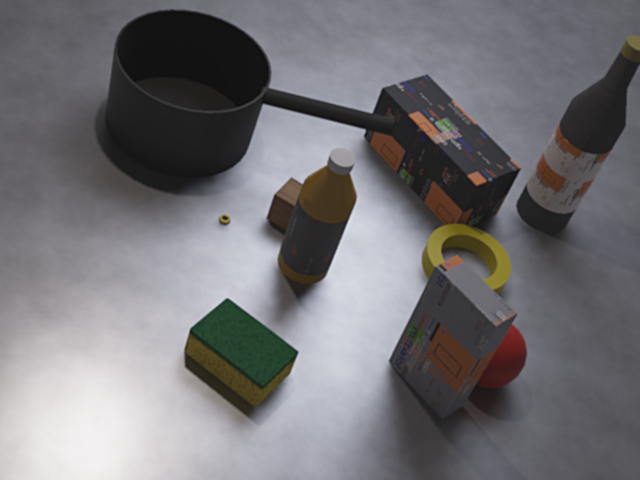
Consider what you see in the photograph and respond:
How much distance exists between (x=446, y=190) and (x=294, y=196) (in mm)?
214

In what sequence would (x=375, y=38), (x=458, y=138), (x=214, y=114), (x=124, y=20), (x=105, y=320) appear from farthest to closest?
(x=375, y=38), (x=124, y=20), (x=458, y=138), (x=214, y=114), (x=105, y=320)

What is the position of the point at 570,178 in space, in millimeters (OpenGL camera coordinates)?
(327, 80, -1528)

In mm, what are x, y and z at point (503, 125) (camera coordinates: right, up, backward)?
(272, 170, -1739)

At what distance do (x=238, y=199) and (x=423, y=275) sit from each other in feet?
0.833

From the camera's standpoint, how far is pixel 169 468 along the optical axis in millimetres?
1202

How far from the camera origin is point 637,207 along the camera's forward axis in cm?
168.9

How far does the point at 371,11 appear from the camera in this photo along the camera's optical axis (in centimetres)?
185.1

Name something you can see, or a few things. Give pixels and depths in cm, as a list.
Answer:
- bottle (319, 220): 134.5 cm

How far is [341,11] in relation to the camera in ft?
6.003

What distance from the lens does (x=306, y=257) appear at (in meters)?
1.390

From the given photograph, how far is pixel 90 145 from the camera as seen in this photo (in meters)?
1.488

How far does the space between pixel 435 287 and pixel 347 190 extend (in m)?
0.158

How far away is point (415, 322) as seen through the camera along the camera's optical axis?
4.300 ft

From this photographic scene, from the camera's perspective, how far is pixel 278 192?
1452mm

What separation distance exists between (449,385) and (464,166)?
0.328 m

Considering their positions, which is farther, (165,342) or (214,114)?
(214,114)

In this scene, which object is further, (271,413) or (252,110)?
(252,110)
